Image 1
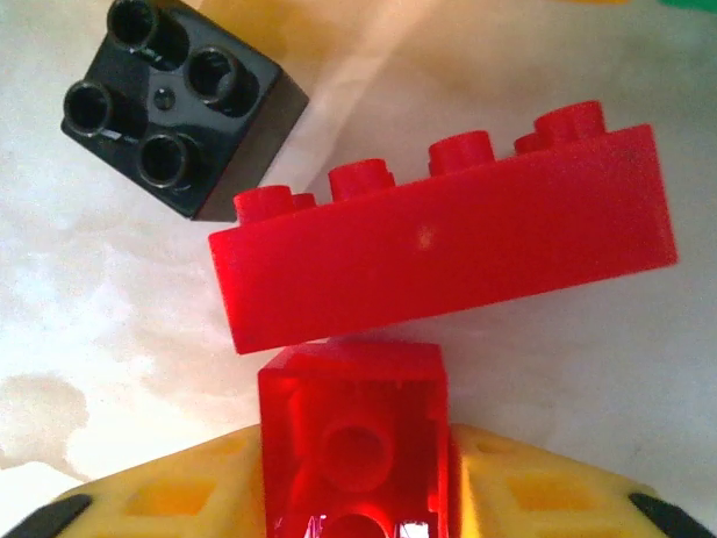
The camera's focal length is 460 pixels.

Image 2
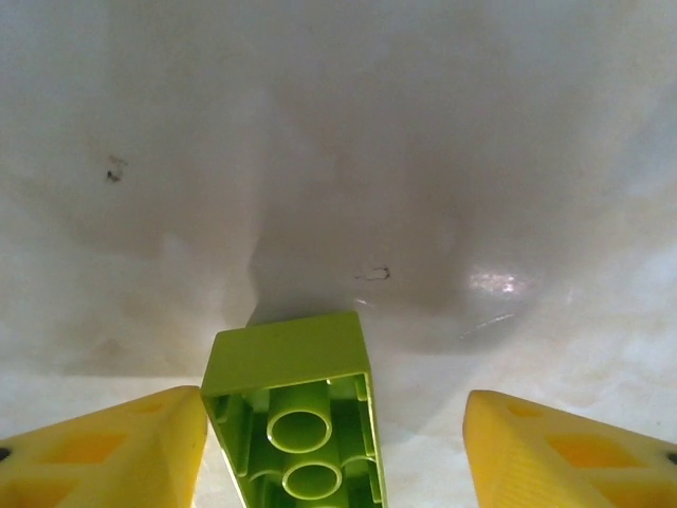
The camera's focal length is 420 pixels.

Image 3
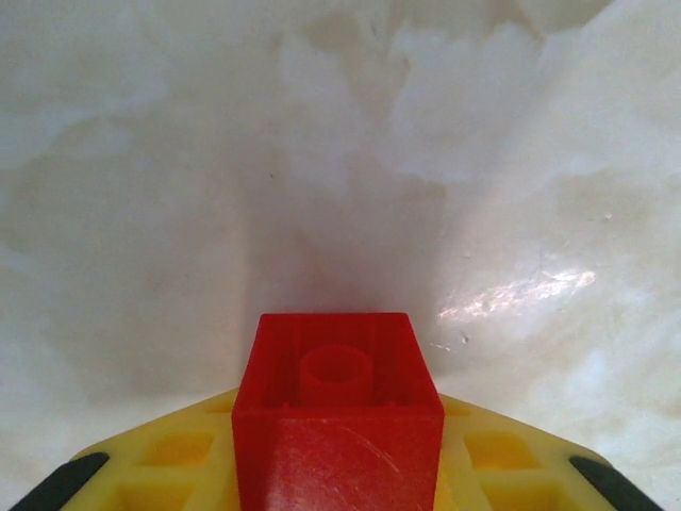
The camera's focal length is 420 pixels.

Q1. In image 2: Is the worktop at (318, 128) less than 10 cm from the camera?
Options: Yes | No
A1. Yes

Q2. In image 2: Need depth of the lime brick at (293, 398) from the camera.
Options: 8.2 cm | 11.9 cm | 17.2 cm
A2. 8.2 cm

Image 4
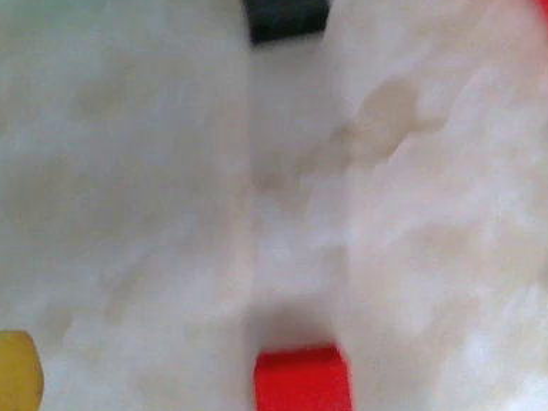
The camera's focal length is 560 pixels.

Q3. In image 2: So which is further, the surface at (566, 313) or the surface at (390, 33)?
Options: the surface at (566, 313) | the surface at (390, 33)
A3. the surface at (566, 313)

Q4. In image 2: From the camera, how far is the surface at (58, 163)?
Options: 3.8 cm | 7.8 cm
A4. 7.8 cm

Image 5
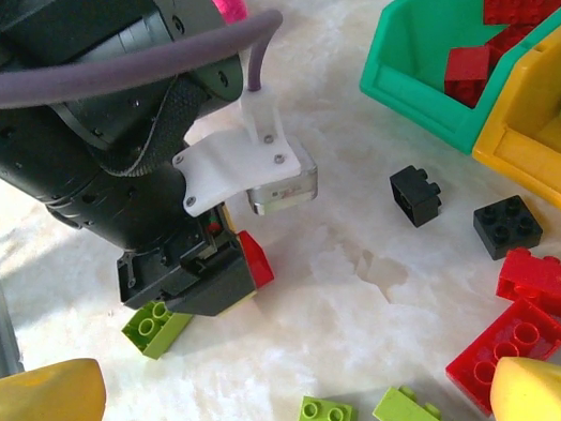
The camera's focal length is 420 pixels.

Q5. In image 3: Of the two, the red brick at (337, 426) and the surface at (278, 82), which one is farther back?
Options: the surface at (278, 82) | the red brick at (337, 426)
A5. the surface at (278, 82)

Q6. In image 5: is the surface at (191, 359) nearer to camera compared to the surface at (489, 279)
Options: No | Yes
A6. No

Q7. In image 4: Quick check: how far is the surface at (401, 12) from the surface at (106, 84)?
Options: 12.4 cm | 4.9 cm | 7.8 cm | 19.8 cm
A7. 12.4 cm

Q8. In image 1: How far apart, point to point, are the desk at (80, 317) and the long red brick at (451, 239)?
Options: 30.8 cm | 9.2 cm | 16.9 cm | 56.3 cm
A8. 9.2 cm

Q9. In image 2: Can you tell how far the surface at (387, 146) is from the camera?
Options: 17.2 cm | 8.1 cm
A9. 8.1 cm

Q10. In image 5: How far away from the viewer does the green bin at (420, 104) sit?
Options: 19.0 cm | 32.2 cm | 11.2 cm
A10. 32.2 cm

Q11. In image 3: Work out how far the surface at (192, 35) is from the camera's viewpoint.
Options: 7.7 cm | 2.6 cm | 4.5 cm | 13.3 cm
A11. 7.7 cm

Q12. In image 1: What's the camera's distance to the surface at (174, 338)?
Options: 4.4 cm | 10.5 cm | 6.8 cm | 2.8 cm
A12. 10.5 cm

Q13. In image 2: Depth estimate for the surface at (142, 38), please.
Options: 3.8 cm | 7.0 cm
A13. 7.0 cm

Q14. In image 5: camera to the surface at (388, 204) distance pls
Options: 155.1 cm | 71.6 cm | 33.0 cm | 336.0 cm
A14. 33.0 cm

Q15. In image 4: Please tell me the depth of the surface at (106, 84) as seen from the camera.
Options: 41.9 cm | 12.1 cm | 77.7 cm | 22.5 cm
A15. 22.5 cm

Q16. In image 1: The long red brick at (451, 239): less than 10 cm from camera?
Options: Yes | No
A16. Yes

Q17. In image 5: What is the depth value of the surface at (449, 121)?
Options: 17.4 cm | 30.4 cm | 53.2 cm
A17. 30.4 cm

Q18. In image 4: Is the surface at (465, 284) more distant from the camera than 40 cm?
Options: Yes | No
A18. No

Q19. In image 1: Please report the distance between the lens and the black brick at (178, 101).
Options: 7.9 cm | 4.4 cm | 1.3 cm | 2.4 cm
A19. 7.9 cm

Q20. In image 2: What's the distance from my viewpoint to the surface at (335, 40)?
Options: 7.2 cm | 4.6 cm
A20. 7.2 cm

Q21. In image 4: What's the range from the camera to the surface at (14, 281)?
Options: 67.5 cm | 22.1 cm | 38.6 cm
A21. 22.1 cm

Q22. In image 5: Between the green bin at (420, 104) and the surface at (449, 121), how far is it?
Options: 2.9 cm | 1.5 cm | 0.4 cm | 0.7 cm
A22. 2.9 cm

